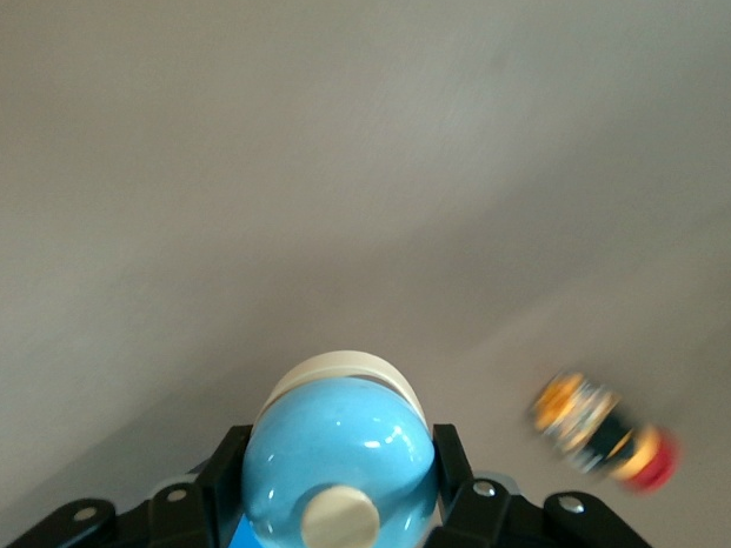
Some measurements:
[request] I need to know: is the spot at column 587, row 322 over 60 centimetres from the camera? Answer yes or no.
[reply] no
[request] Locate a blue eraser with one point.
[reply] no blue eraser in this image
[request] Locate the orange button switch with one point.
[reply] column 605, row 439
